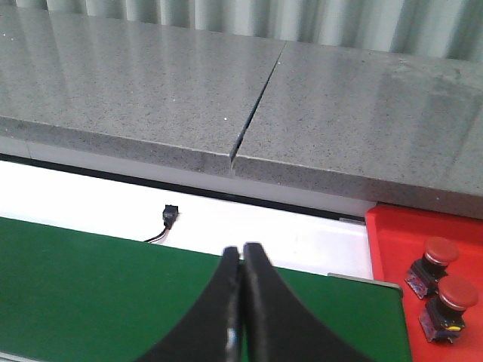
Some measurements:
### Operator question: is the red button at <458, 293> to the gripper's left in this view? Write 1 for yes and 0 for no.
0

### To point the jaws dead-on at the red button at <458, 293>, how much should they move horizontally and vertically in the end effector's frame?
right by 22.2 centimetres, then down by 18.3 centimetres

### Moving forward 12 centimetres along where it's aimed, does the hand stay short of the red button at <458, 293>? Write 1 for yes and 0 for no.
1

